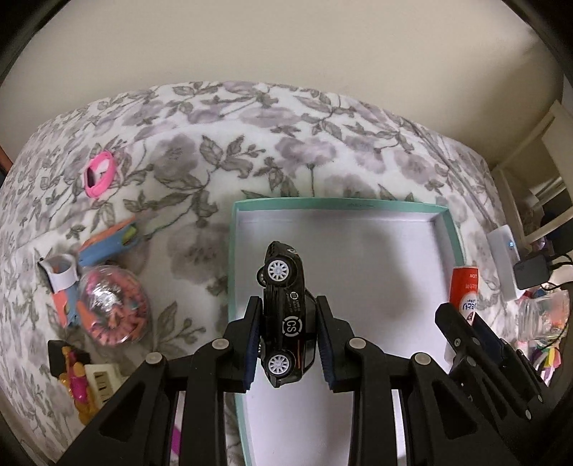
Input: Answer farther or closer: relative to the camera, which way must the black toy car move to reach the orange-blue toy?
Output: Farther
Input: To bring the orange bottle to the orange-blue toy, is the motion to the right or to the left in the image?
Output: Left
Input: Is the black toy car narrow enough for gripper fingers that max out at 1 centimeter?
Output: No
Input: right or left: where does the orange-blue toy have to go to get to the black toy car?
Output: Right
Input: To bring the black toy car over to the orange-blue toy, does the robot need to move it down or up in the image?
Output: Up
